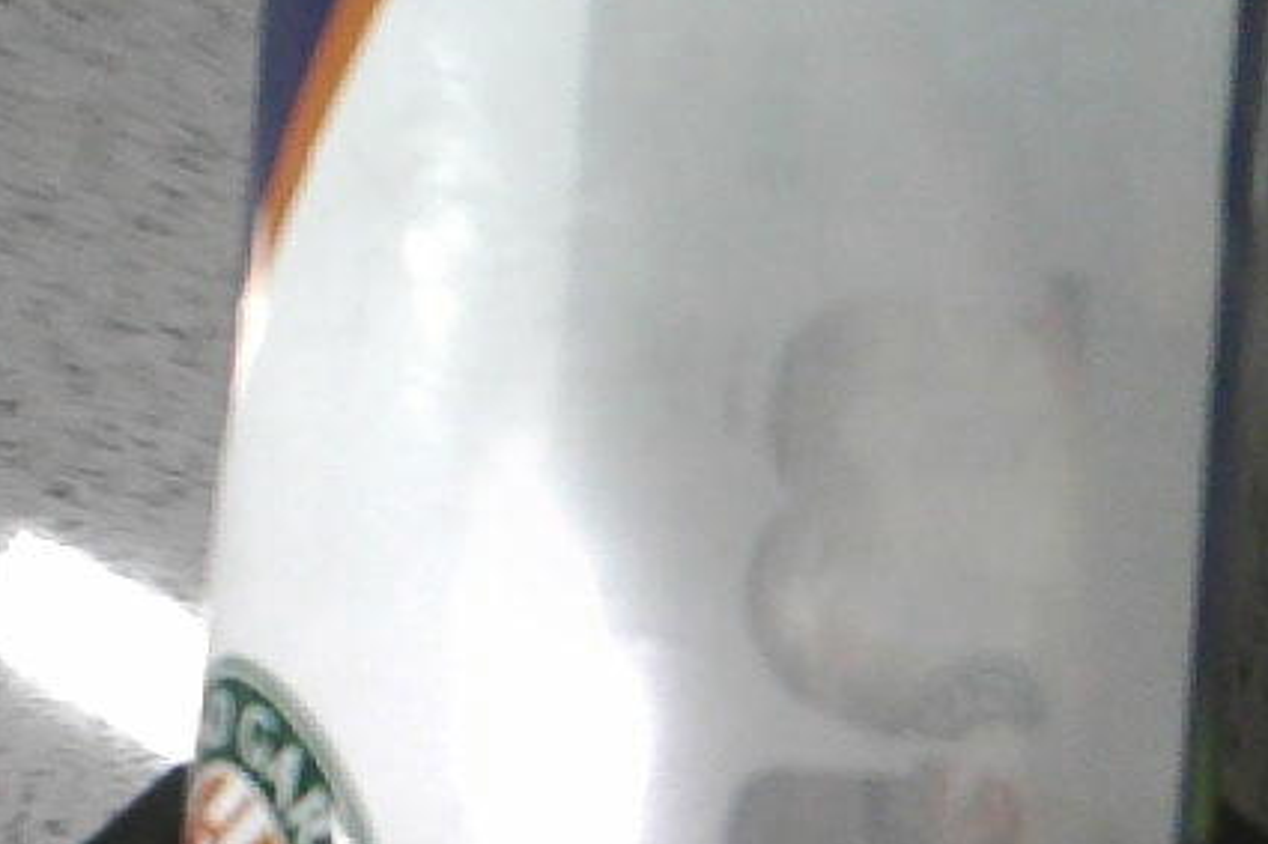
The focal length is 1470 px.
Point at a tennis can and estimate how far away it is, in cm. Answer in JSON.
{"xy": [723, 430], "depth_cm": 7.7}
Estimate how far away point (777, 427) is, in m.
0.08
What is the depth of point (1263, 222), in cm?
21.0
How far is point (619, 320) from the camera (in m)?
0.08
